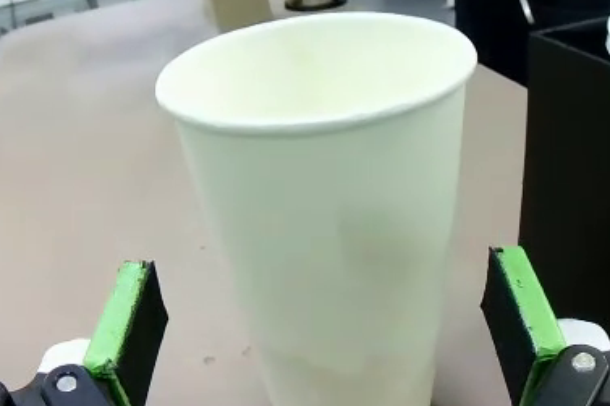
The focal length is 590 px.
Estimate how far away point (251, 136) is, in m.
0.13
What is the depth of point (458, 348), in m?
0.26
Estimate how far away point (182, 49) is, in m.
0.77
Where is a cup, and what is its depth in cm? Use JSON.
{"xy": [319, 122], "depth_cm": 12.7}
